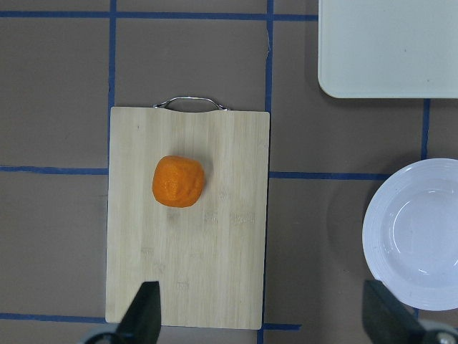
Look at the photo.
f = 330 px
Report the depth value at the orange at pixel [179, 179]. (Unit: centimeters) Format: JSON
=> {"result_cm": 44}
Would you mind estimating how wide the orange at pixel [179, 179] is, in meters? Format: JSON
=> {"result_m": 0.07}
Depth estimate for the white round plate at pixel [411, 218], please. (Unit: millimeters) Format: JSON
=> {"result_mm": 510}
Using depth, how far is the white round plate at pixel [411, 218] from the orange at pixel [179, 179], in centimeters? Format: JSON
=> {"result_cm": 36}
